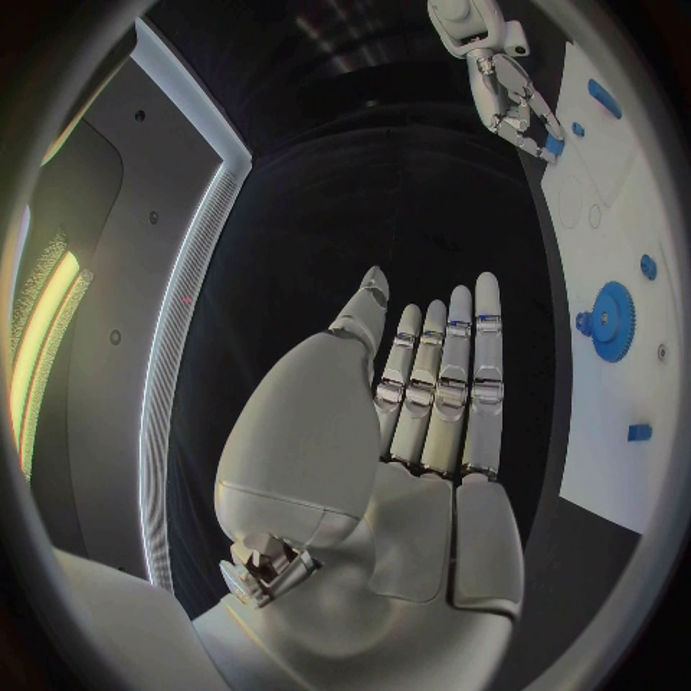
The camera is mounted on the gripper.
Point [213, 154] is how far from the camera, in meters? 1.001 meters.
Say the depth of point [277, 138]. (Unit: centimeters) 93.6 centimeters.
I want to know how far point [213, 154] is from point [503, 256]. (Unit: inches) 70.9 inches.
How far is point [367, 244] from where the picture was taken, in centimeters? 51.1 centimeters.
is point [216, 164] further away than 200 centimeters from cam No.
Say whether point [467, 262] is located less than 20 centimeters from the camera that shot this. No.
